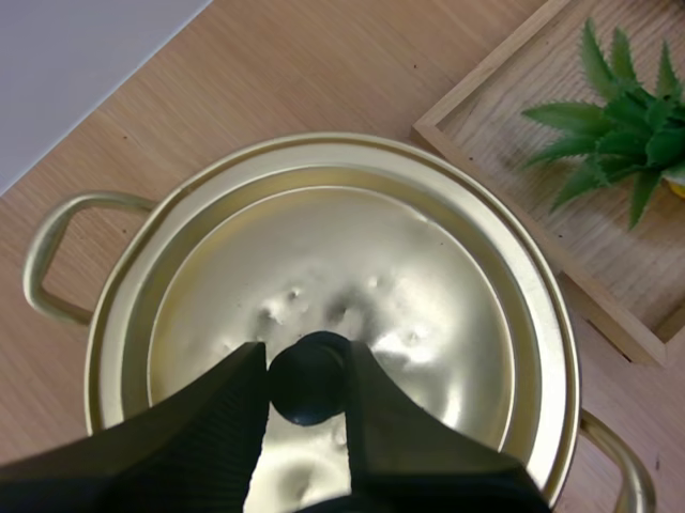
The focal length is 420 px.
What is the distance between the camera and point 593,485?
20.2 centimeters
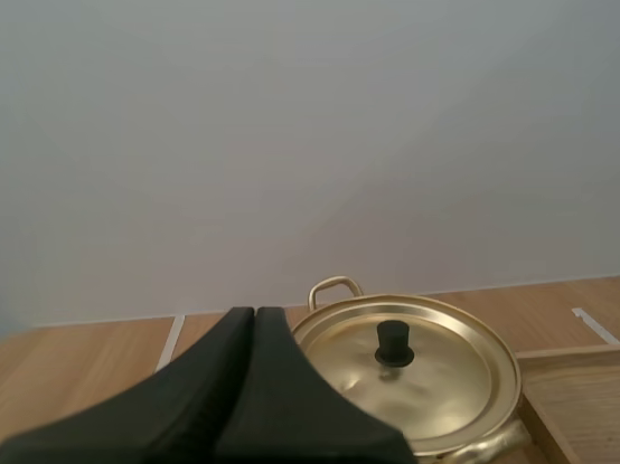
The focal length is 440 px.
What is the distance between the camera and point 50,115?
43.0 centimeters
